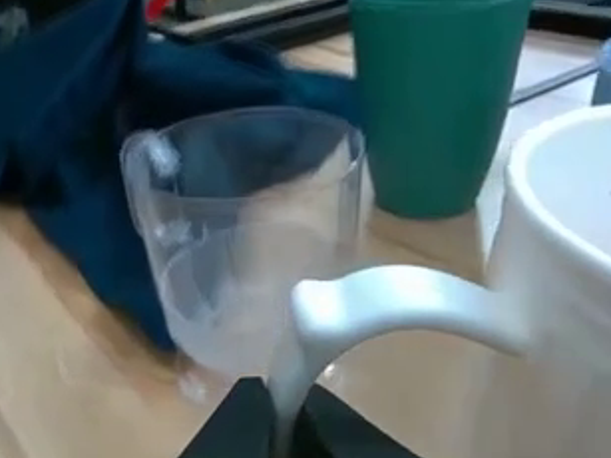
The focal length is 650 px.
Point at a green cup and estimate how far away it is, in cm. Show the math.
Position in the image: (442, 18)
Endpoints: (361, 93), (508, 93)
Span in the image = 508 - 361 = 147 px
Actual span ~ 6.3 cm
Depth = focal length * actual span / span in the image = 650 * 6.3 / 147 = 27.9 cm
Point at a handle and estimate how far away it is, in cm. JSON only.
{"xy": [385, 299], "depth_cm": 8.9}
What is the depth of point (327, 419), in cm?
9.0
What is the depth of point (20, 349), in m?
0.265
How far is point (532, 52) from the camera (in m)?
0.517
